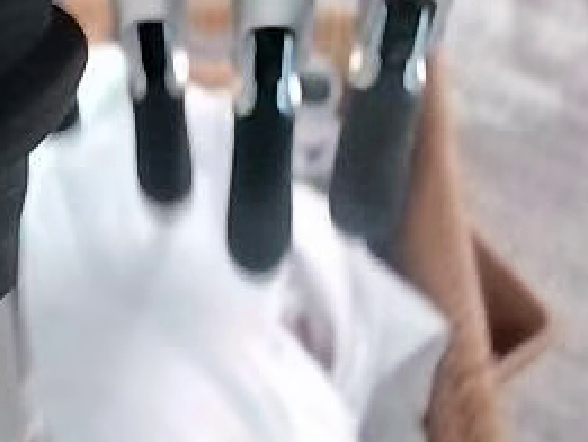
Prompt: The spot at (375, 319) or the spot at (584, 323): which one is nearer the camera?
Response: The spot at (375, 319).

Prompt: Which is nearer to us in this shot, the spot at (564, 177) or the spot at (399, 161)?
Response: The spot at (399, 161).

Prompt: The spot at (318, 98) — depth?
Response: Approx. 376mm.

Prompt: Give the depth of the spot at (553, 163) relative to the camera.
Response: Approx. 678mm.

Prompt: distance camera the spot at (523, 140)
Response: Approx. 685mm.

Prompt: How far is the spot at (553, 163) to the spot at (318, 98)?
Response: Approx. 365mm.

